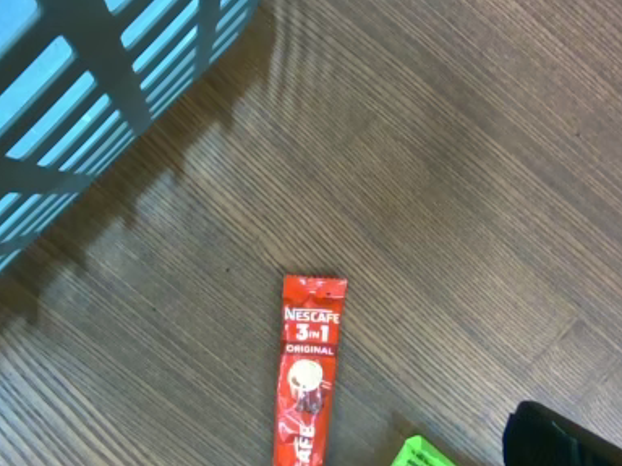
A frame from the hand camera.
Estimate how far the red sachet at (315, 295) sits to the left or right of the gripper tips. No need to be exact.
Should be 37 mm to the right.
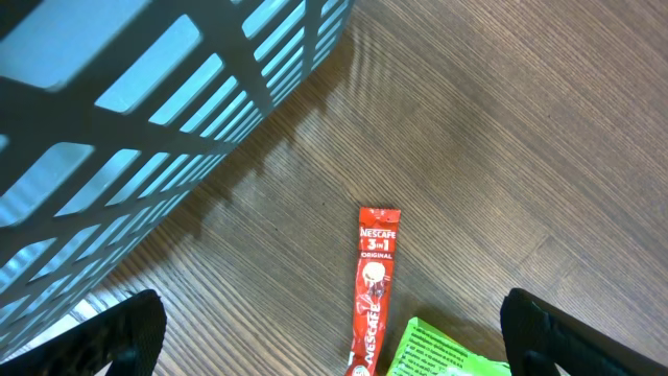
Estimate how far the red sachet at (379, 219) sits to the left or right of the gripper tips. No need to be exact.
Should be 37 mm to the right.
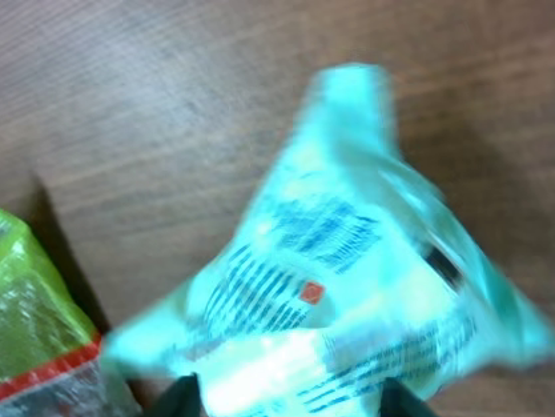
Estimate how far the packet at (370, 295) sits to the left or right of the gripper tips. No need to be exact.
Should be 18 mm to the right.
